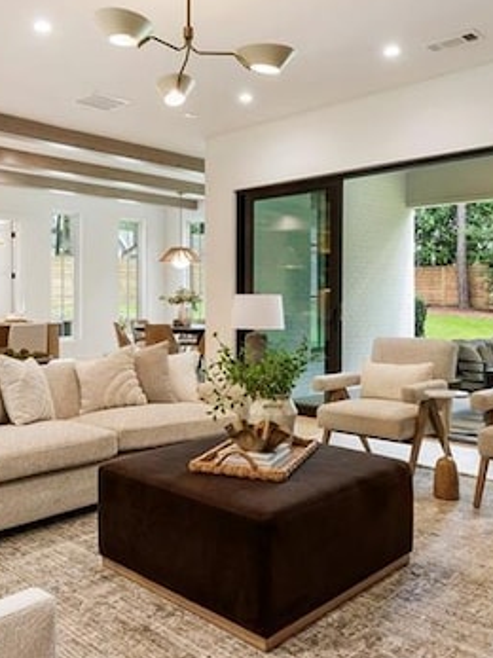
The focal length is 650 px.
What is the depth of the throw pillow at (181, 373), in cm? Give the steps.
Edge pixels: (183, 351), (185, 402)
Actual span ≈ 36.4 cm
Apparent span = √((185 − 183)² + (402 − 351)²) = 51 px
Distance = focal length × actual span ÷ apparent span = 650 × 36.4 ÷ 51 = 463.9 cm
